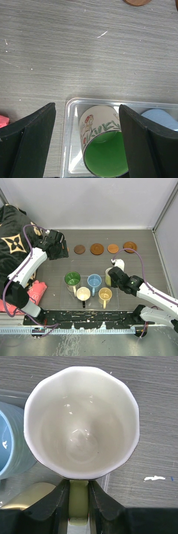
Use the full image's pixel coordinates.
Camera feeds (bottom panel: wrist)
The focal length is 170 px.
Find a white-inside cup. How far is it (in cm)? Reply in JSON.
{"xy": [81, 420], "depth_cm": 15.6}
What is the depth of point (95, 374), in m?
0.12
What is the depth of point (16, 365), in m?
0.24
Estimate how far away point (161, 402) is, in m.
0.24
